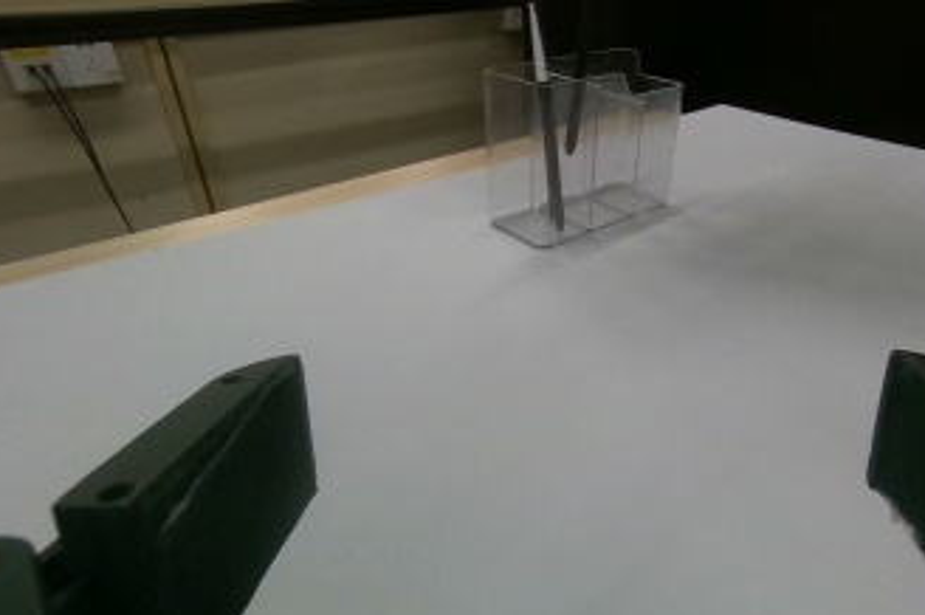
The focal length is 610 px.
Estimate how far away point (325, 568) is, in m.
0.197
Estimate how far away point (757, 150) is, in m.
0.565
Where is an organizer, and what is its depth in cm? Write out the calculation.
Pixel: (599, 122)
Opposite edges: (582, 79), (588, 234)
Span in the image = sqrt((588 - 582)^2 + (234 - 79)^2) = 155 px
Real span: about 9.8 cm
Distance from the camera = focal length * real span / span in the image = 610 * 9.8 / 155 = 38.6 cm
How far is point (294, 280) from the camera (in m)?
0.357
